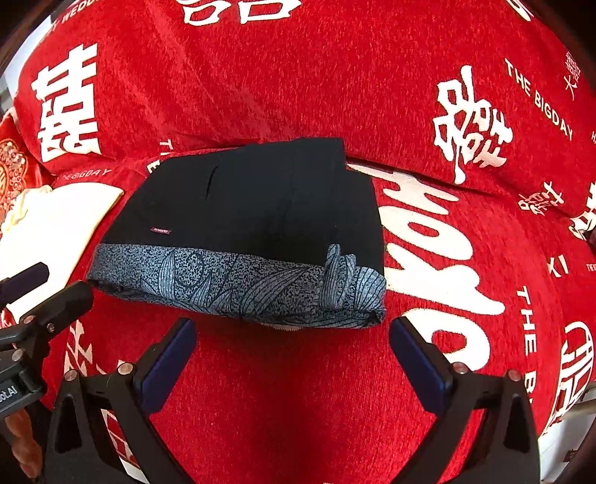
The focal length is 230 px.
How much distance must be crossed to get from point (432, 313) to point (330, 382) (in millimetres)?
118

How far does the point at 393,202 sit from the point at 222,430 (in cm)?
32.1

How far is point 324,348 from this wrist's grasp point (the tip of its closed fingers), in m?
0.070

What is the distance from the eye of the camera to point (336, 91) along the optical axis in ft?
0.813

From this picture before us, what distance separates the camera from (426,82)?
21.5cm

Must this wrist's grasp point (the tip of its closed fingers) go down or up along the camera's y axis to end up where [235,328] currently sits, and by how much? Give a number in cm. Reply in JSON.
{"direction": "down", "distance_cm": 3.0}

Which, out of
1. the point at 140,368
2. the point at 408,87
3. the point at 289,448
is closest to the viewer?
the point at 140,368

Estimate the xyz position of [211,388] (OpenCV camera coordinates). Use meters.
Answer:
(-0.069, 0.114, 0.160)

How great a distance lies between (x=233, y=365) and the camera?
17.3 cm

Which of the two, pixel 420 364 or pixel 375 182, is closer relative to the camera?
pixel 420 364

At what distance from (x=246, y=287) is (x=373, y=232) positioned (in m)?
0.115

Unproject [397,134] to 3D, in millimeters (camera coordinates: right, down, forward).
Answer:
(143, -164, 260)

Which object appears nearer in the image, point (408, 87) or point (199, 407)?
point (199, 407)

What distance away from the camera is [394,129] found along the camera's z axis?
25.7cm

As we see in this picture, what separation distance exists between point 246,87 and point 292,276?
0.929 ft

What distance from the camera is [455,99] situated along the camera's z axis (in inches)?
8.49

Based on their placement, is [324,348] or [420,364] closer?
[420,364]

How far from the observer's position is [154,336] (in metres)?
0.184

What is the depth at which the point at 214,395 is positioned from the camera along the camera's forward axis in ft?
0.515

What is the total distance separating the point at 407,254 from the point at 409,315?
0.237 feet

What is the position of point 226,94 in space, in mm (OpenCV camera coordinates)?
(-98, -236, 268)

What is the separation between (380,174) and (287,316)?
10.90 inches

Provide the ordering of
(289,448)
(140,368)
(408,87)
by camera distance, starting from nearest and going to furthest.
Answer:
1. (140,368)
2. (289,448)
3. (408,87)

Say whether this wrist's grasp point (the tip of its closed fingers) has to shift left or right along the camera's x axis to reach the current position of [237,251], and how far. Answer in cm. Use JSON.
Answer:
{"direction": "left", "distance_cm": 4.1}

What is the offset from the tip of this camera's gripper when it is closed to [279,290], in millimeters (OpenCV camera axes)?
(-10, -14, 7)

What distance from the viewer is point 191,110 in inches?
11.75

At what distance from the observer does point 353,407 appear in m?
0.150
